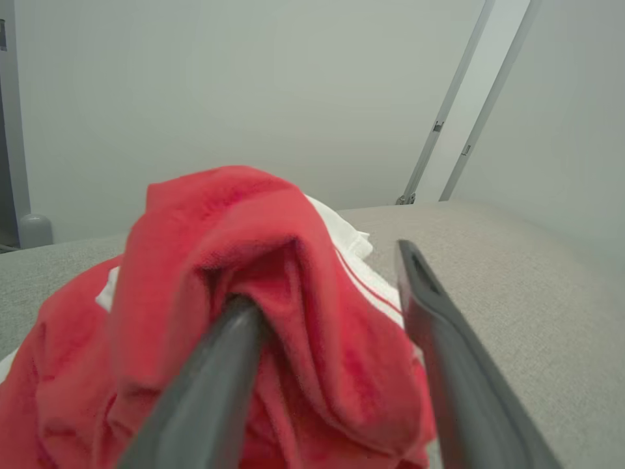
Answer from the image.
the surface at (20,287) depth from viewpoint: 23.8 centimetres
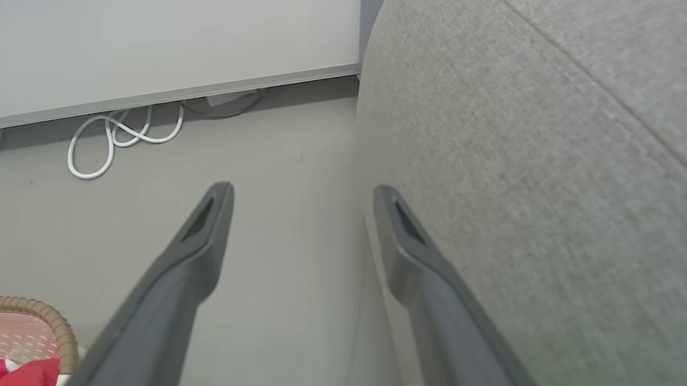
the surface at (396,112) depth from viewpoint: 20.8 centimetres
